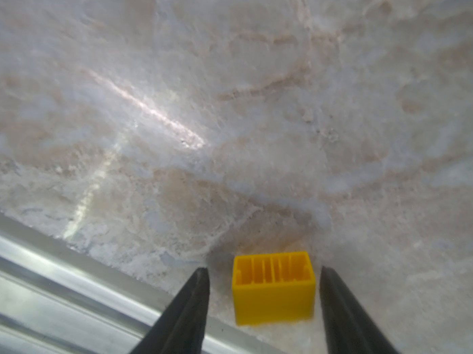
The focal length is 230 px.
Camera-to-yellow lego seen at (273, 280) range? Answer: The camera is separated from the yellow lego seen at (273, 280) by 86mm.
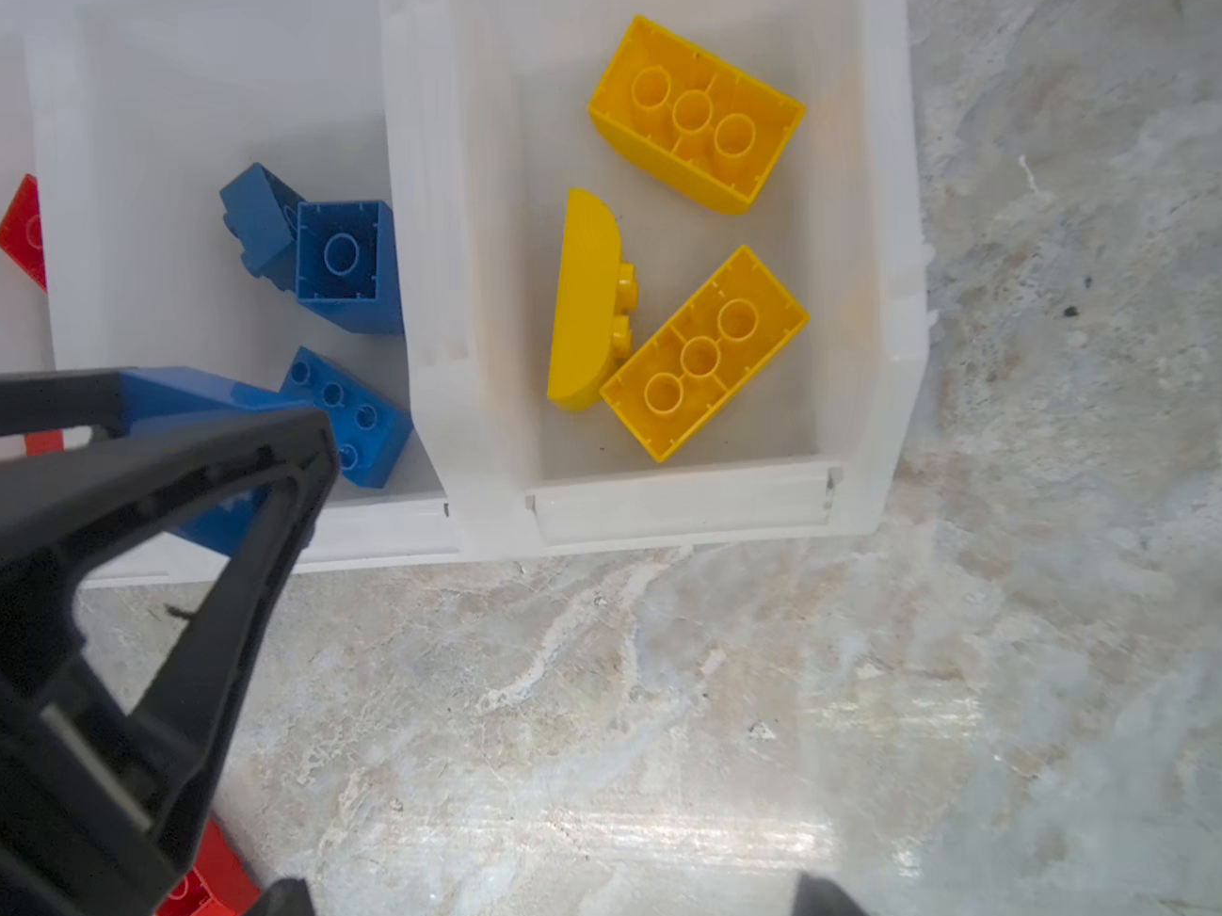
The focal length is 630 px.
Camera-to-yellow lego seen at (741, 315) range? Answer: The camera is separated from the yellow lego seen at (741, 315) by 212mm.
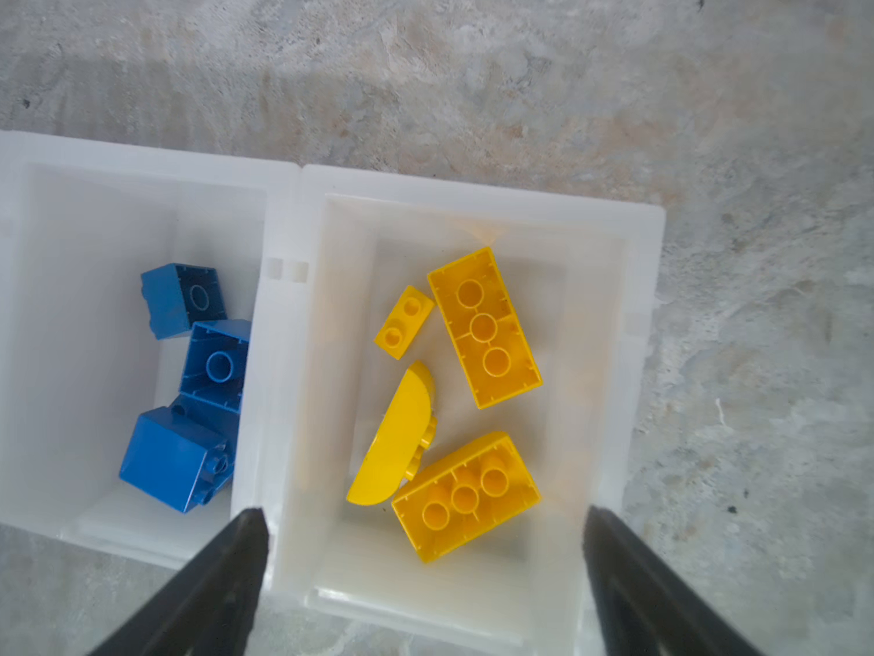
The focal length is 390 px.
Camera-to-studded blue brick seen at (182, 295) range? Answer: The camera is separated from the studded blue brick seen at (182, 295) by 191mm.
